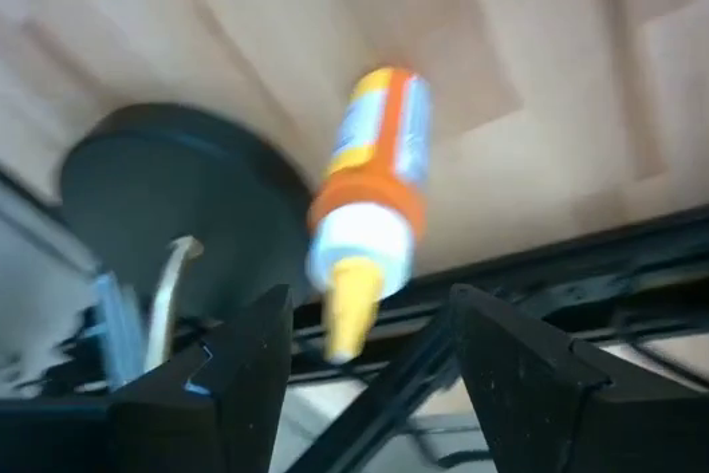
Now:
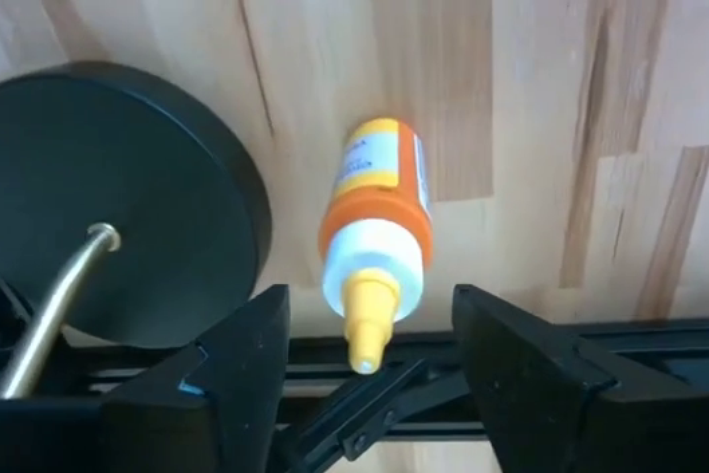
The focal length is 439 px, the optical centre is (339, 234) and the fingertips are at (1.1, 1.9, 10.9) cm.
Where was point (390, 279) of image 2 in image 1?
[370, 264]
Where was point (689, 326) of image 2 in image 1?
out of view
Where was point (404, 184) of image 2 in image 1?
[378, 155]
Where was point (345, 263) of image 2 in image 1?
[324, 256]
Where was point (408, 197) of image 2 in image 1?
[380, 171]
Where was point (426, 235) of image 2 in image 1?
[407, 205]
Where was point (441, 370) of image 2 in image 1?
[527, 290]
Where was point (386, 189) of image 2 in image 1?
[357, 169]
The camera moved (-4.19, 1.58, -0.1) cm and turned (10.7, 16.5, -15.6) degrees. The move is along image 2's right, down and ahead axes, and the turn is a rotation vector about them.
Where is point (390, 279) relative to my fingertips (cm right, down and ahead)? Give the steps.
Match in image 1: (370, 264)
Lens distortion: small
Corrected for the turn = (370, 264) rotated by (-10.7, -16.5, 15.6) degrees = (221, 340)
Parallax in x = 221 - 390 = -169 px
Pixels from centre = 221 - 339 = -118 px
Depth = (focal length · move right - pixels from centre · move ahead) / parallax = (439 · (-4.19) - (-118) · (-0.1)) / (-169) = (-1839.41 - 11.8) / (-169) = -1851.21 / (-169) = 11.0 cm
Right of the camera = (x - centre x) · depth / focal length = (390 - 339) · 11.0 / 439 = 1.3 cm
Down from the camera = (y - centre y) · depth / focal length = (279 - 234) · 11.0 / 439 = 1.1 cm
From the fingertips = (right, down, depth) - fingertips = (1.3, 1.1, 11.0) - (1.1, 1.9, 10.9) = (0.2, -0.8, 0.1) cm
Between the fingers? yes
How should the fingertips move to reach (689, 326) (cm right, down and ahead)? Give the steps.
Match in image 1: out of view, so can't triangulate
Depth ≈ 21.5 cm
Right of the camera ≈ 17.4 cm
Down from the camera ≈ 4.6 cm
From the fingertips = (right, down, depth) - fingertips = (17.4, 4.6, 21.5) - (1.1, 1.9, 10.9) = (16.3, 2.7, 10.6) cm
Between the fingers? no
